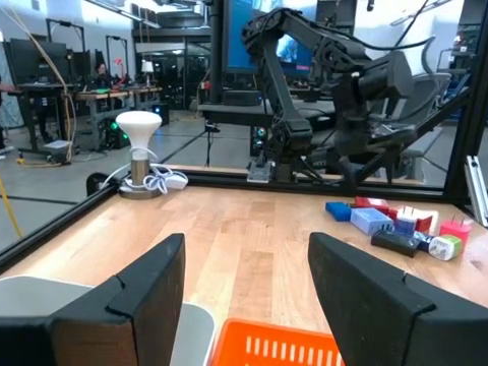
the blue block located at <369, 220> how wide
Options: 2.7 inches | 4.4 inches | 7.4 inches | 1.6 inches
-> 2.7 inches
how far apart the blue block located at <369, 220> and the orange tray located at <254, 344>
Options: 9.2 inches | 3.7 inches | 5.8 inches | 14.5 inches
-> 14.5 inches
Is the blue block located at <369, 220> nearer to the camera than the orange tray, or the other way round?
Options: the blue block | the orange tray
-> the orange tray
